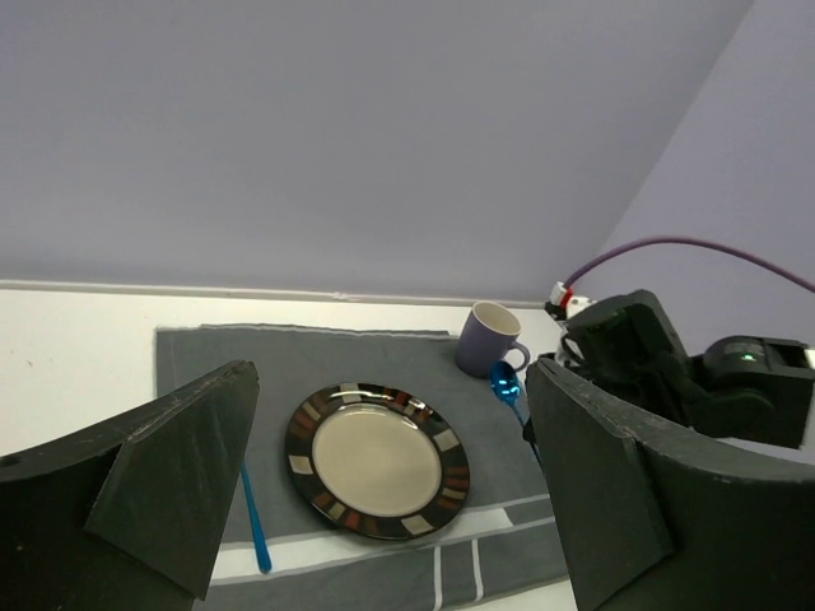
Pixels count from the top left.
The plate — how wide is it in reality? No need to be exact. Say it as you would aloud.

twenty-two centimetres

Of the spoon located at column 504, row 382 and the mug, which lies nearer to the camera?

the spoon

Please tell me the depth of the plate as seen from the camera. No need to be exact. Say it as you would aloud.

fifty-nine centimetres

